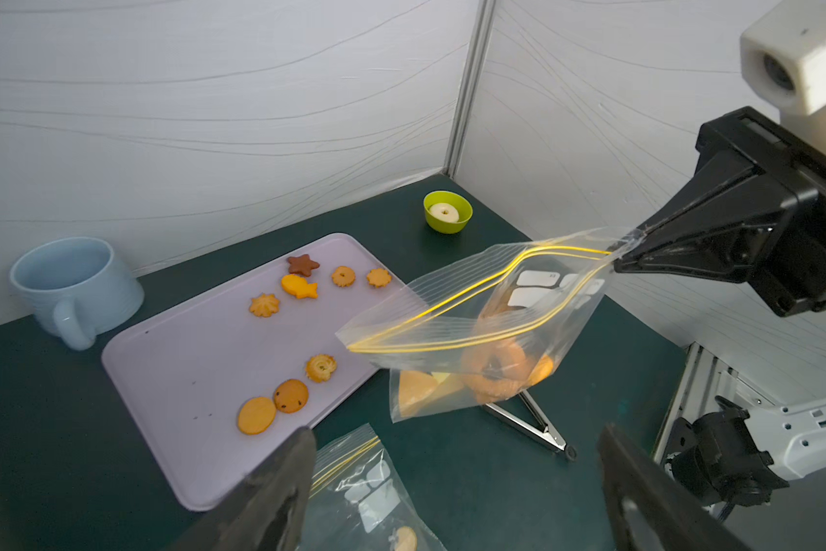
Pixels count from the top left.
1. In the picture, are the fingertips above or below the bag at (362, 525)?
Above.
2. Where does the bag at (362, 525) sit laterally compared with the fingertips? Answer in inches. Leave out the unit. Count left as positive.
+4.1
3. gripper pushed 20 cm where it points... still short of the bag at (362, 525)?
No.
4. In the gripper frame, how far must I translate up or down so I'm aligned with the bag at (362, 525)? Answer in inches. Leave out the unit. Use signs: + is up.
-12.7
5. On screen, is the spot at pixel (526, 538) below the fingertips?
Yes.
